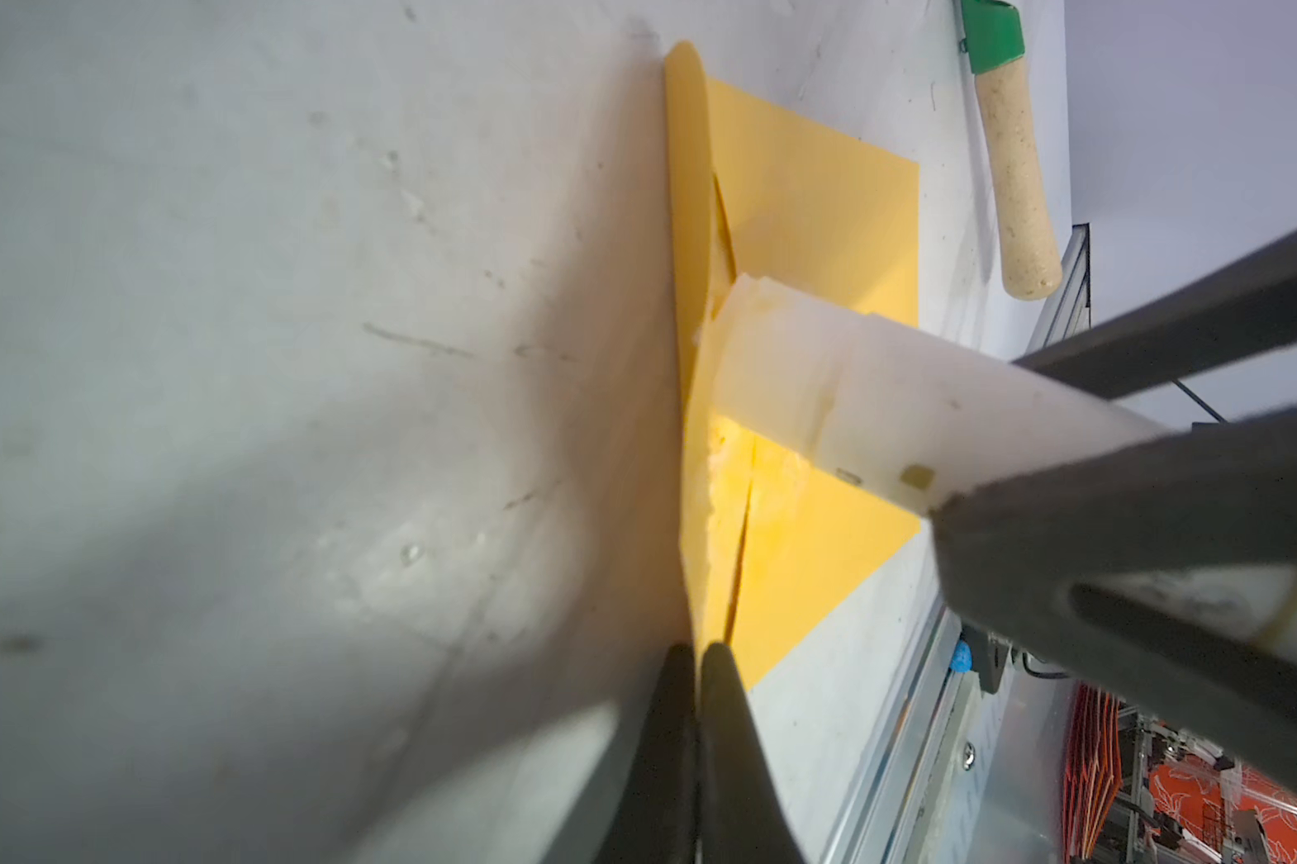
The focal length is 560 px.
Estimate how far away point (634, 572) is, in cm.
9.1
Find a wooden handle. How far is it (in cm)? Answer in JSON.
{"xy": [1033, 267], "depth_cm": 22.7}
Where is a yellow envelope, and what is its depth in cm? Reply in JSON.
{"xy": [795, 205], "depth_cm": 11.9}
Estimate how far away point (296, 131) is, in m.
0.05
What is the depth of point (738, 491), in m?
0.11
